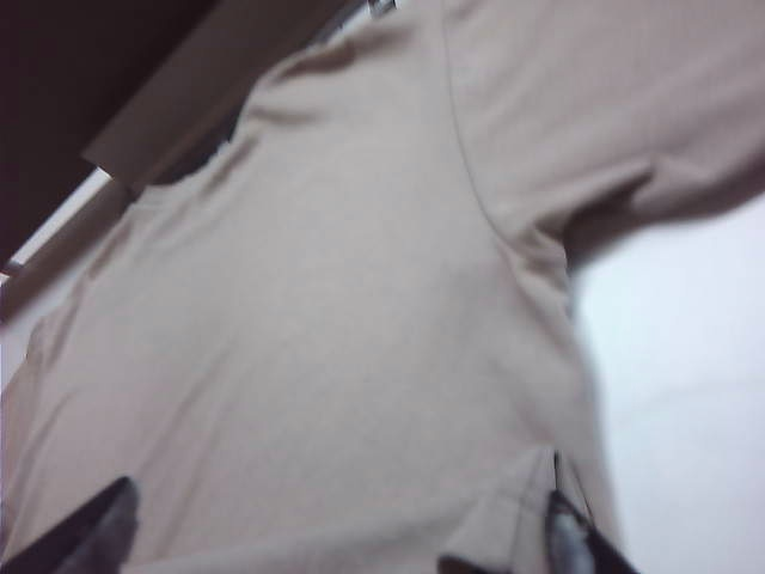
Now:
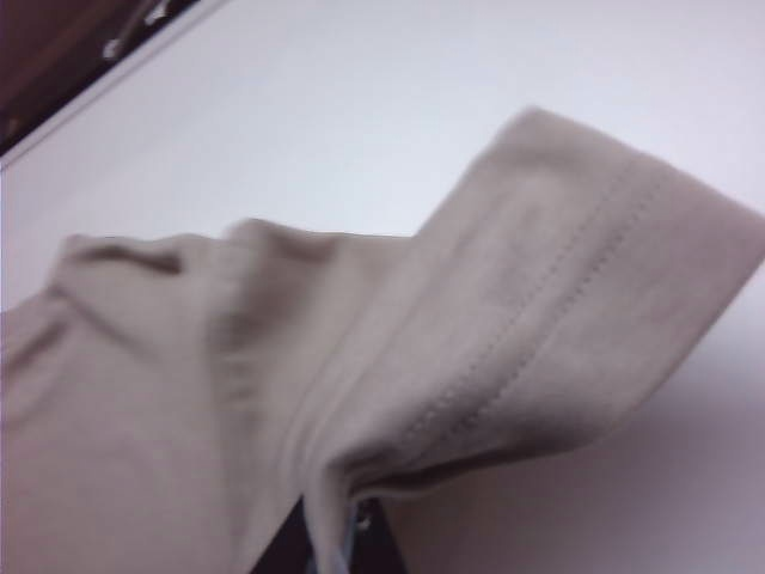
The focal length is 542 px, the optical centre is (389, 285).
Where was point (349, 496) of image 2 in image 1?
on the gripper
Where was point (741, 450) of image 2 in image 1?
out of view
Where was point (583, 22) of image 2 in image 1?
out of view
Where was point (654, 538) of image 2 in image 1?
out of view
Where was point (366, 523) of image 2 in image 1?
on the gripper
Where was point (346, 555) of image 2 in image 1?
on the gripper
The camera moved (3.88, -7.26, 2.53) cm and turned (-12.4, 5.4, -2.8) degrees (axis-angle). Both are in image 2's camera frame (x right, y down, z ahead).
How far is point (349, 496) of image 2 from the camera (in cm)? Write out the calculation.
In image 1: it moves with the camera, so can't triangulate
Depth ≈ 9.1 cm
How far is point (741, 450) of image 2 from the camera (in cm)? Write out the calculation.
In image 1: out of view, so can't triangulate
Depth ≈ 13.0 cm
